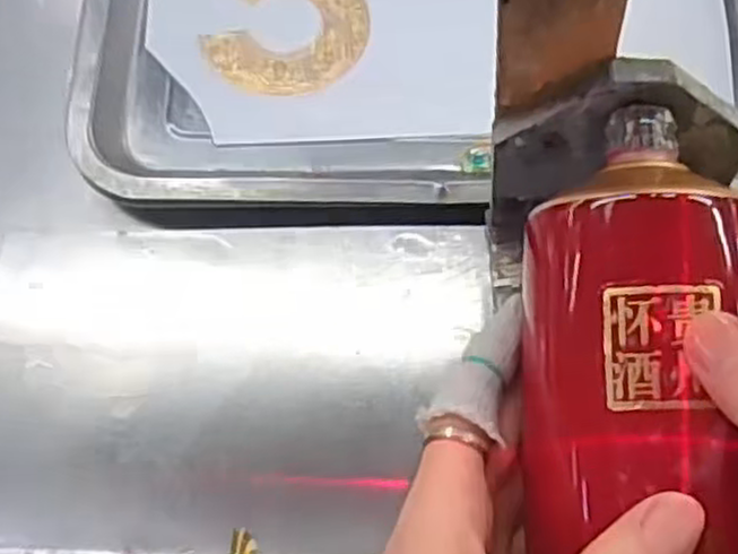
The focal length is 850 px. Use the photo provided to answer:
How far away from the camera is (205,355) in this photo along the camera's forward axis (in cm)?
39.3

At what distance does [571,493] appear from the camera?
0.26 meters

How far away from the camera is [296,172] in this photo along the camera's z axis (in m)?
0.41

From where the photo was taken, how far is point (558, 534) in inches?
10.01

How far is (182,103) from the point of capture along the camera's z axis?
1.432ft

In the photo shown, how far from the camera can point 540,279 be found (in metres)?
0.27

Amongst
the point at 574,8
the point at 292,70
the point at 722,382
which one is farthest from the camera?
the point at 292,70

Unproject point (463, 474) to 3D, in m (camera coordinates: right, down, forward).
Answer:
(0.029, 0.058, 0.250)

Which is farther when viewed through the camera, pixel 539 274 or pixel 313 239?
pixel 313 239

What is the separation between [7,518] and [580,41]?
304mm

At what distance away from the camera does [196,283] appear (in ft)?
1.33

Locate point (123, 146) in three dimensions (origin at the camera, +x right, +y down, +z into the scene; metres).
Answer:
(-0.114, -0.062, 0.423)

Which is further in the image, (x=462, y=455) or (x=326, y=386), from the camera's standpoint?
(x=326, y=386)

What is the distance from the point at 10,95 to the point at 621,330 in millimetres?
361

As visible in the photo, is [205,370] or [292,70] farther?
[292,70]

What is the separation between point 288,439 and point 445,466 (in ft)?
0.46

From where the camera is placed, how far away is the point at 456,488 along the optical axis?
0.25 metres

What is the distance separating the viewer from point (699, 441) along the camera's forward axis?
0.23 m

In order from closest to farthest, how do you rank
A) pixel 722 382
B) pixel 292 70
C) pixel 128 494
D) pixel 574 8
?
pixel 722 382, pixel 574 8, pixel 128 494, pixel 292 70

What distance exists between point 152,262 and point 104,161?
0.05 m

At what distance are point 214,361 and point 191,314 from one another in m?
0.03

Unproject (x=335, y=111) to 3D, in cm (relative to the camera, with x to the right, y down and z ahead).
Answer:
(-1.6, -8.3, 43.0)

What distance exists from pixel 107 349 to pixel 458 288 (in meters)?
0.16
